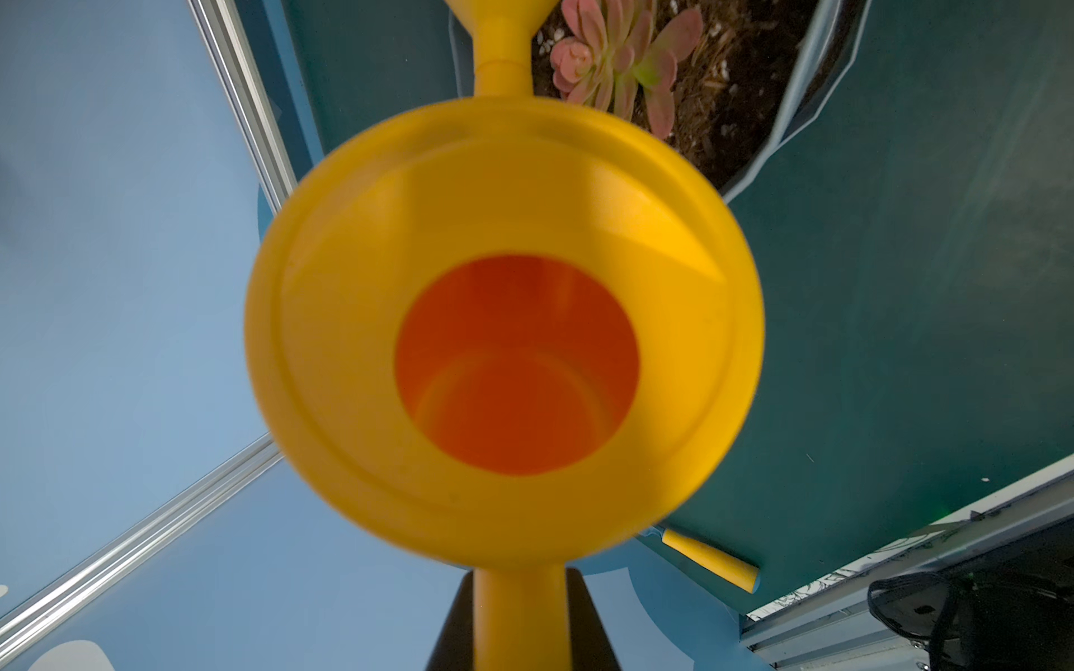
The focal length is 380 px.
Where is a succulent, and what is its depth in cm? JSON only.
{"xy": [613, 57], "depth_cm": 15.4}
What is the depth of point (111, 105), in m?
0.337
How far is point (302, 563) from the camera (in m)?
0.533
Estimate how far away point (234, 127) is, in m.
0.411
